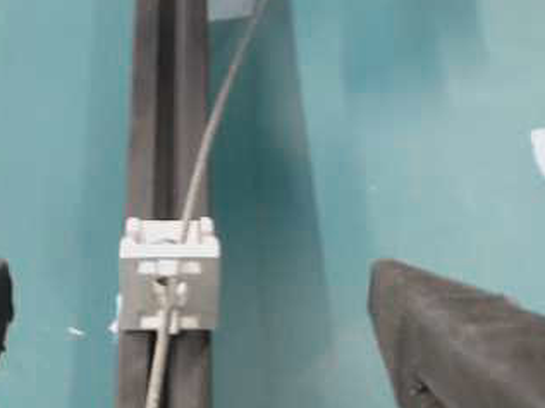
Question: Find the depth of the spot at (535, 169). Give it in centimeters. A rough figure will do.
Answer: It's roughly 31 centimeters from the lens.

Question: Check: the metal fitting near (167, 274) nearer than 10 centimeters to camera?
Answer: no

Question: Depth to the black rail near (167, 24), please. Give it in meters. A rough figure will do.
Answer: 0.29 meters from the camera.

